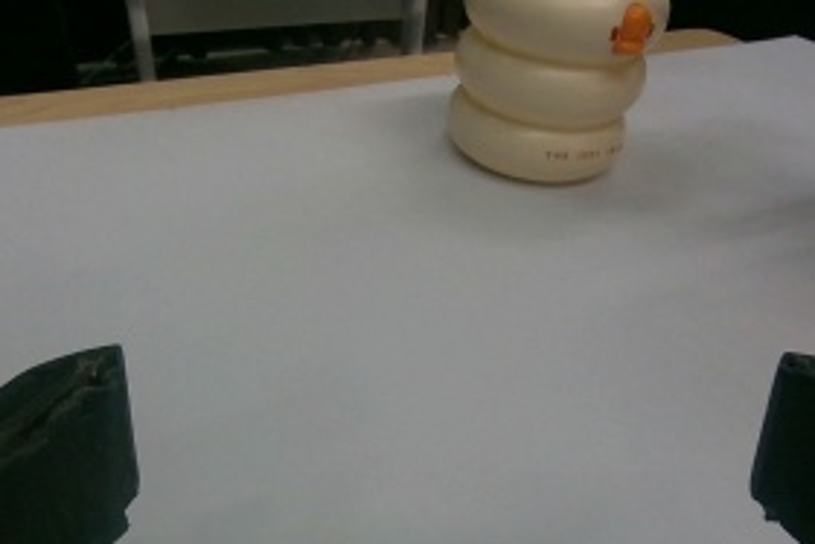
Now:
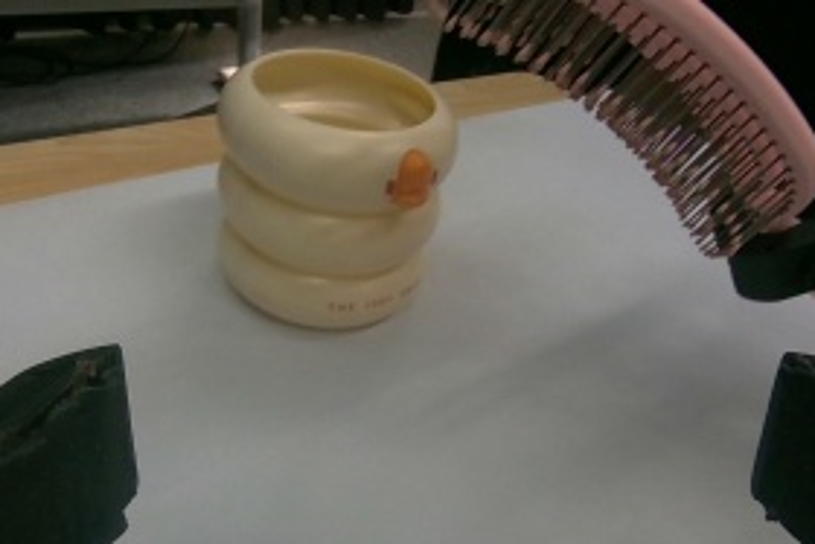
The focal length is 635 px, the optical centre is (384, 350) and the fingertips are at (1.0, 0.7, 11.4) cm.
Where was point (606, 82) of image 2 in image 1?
out of view
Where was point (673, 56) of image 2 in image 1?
out of view
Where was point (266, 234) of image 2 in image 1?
[497, 91]
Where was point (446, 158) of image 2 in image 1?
[662, 14]
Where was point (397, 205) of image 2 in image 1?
[617, 55]
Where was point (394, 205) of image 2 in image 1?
[614, 55]
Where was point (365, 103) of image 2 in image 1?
out of view
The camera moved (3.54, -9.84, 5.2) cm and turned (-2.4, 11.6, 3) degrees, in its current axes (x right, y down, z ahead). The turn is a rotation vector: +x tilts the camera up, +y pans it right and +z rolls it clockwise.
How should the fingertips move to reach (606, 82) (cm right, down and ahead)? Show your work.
In image 1: out of view, so can't triangulate
Depth ≈ 15.3 cm
Right of the camera = (x − centre x) × depth / focal length = (606 − 384) × 15.3 / 635 = 5.3 cm
Down from the camera = (y − centre y) × depth / focal length = (82 − 350) × 15.3 / 635 = -6.5 cm
Offset = (right, down, depth) − fingertips = (5.3, -6.5, 15.3) − (1.0, 0.7, 11.4) = (4.3, -7.2, 3.9) cm
Between the fingers? no
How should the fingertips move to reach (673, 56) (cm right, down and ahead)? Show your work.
In image 1: out of view, so can't triangulate
Depth ≈ 13.8 cm
Right of the camera ≈ 6.4 cm
Down from the camera ≈ -6.5 cm
Offset = (right, down, depth) − fingertips = (6.4, -6.5, 13.8) − (1.0, 0.7, 11.4) = (5.4, -7.2, 2.4) cm
Between the fingers? no
